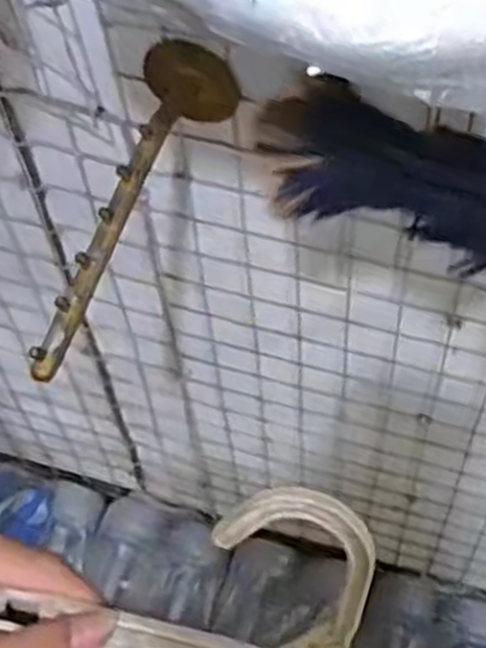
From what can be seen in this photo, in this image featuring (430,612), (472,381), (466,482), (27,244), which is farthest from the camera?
(430,612)

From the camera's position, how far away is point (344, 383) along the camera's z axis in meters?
0.92

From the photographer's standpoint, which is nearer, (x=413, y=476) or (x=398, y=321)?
(x=398, y=321)

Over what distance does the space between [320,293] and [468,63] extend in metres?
0.48

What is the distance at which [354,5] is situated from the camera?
0.31 metres

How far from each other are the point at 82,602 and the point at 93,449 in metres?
0.98

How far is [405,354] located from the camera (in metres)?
0.84

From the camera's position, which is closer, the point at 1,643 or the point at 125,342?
the point at 1,643

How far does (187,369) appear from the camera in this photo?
1016mm

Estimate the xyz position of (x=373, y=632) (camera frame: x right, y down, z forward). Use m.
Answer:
(0.201, 0.465, 1.303)

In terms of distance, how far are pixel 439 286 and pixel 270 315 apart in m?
0.20

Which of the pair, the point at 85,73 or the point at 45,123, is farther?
the point at 45,123

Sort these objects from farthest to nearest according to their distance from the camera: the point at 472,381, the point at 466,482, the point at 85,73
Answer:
the point at 466,482, the point at 472,381, the point at 85,73

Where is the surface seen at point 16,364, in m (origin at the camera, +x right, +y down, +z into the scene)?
(-0.299, 0.051, 1.180)

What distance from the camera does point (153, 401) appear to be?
44.29 inches

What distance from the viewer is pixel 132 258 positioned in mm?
872

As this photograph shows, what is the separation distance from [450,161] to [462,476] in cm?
66.1

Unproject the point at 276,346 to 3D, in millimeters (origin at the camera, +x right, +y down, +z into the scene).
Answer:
(37, 23, 904)

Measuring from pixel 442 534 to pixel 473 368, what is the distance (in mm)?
443

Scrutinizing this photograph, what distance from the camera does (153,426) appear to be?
1188 millimetres

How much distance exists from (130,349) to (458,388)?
0.40 meters

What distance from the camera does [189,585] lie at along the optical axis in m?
1.36

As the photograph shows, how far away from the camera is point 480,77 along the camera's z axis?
31.8 centimetres
